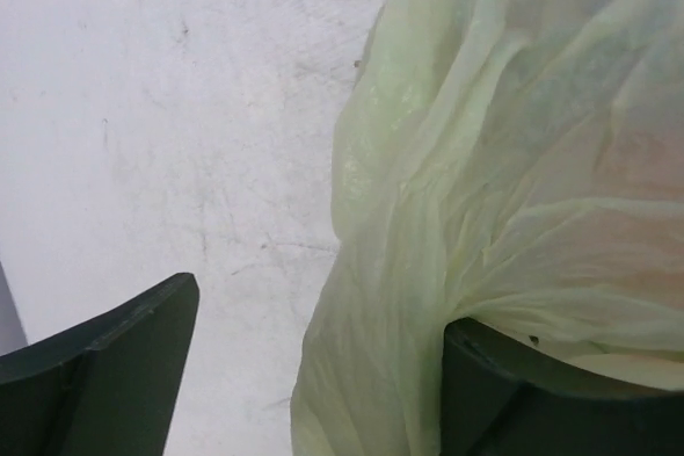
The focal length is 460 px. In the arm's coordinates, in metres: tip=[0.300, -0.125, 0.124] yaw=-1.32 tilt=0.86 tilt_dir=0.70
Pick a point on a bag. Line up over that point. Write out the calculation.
Bag: at (510, 139)
Where the gripper would land: (395, 242)
Error right in the image ≈ 0.057 m
Error up in the image ≈ 0.052 m
Image right, in the arm's axes = (cos(yaw), sin(yaw)) = (cos(-1.32), sin(-1.32)) = (0.248, -0.969)
Image up, in the arm's axes = (-sin(yaw), cos(yaw)) = (0.969, 0.248)
Move = error right × image right + error up × image up = 0.057 × (0.248, -0.969) + 0.052 × (0.969, 0.248) = (0.065, -0.042) m
Target = tip + move = (0.300, -0.125) + (0.065, -0.042) = (0.365, -0.167) m
Length of the move = √(0.065² + (-0.042)²) = 0.077 m
Already lined up (within 0.02 m)? 0.077 ≥ 0.02, so no
